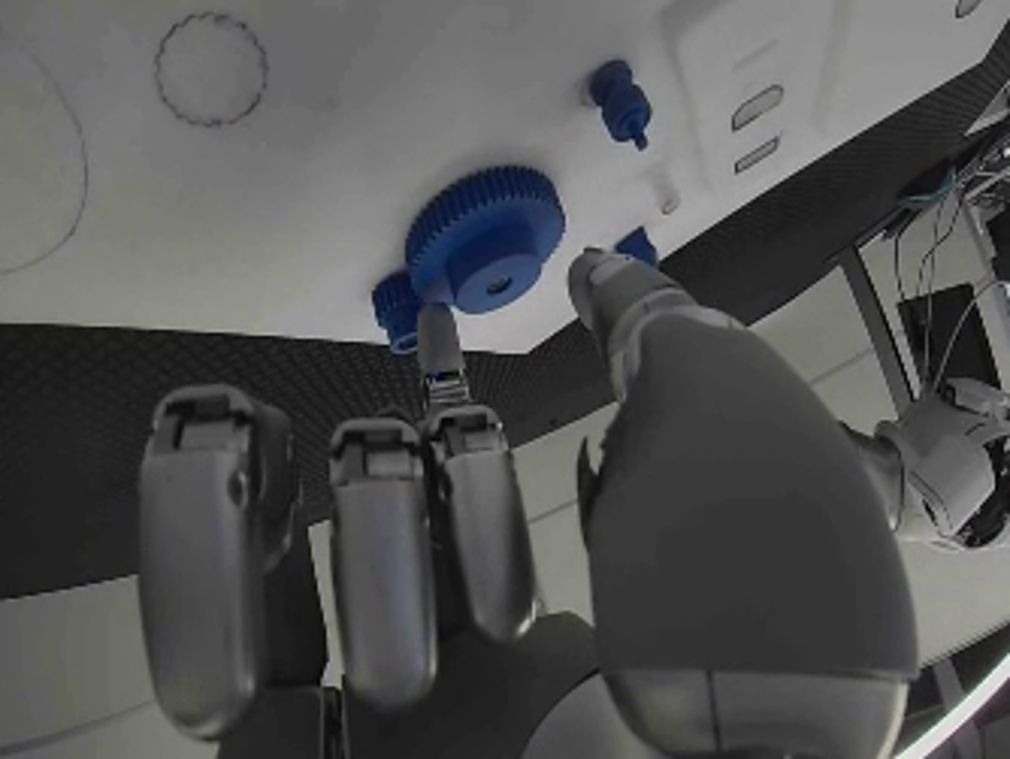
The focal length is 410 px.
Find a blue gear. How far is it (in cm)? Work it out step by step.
Position in the image: (479, 246)
Edge pixels: (410, 266), (565, 214)
Span in pixels = sqrt((565 - 410)^2 + (266 - 214)^2) = 163 px
Actual span: about 5.8 cm
Distance from the camera = focal length * actual span / span in pixels = 410 * 5.8 / 163 = 14.6 cm
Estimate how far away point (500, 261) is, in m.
0.140
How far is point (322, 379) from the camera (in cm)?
21.4
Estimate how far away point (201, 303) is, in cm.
10.6
